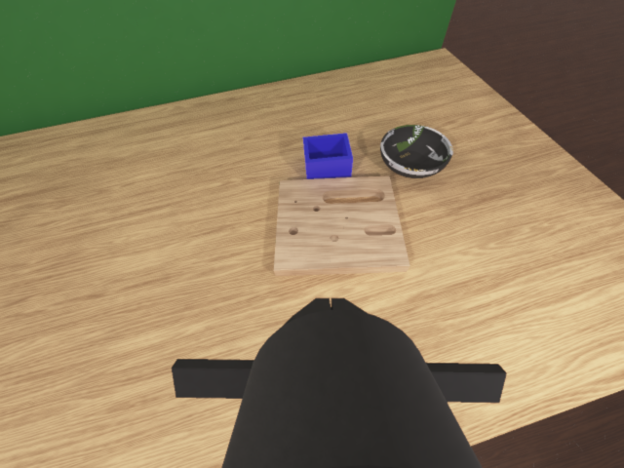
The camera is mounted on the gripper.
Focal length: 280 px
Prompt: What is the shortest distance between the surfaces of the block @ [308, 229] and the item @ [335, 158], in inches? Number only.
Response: 0.3

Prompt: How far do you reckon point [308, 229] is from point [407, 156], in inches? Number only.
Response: 10.2

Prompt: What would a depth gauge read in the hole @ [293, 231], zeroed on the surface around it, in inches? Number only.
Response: 0.5

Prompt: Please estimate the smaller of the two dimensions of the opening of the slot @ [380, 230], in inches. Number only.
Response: 0.8

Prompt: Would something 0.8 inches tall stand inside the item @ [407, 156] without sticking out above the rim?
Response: yes

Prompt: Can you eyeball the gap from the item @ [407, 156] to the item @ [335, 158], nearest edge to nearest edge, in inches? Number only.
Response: 2.2

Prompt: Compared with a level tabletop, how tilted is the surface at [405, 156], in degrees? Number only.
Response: 1

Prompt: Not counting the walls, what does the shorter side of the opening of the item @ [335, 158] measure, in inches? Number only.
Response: 2.1

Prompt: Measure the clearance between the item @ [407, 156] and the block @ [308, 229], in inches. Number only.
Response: 0.4

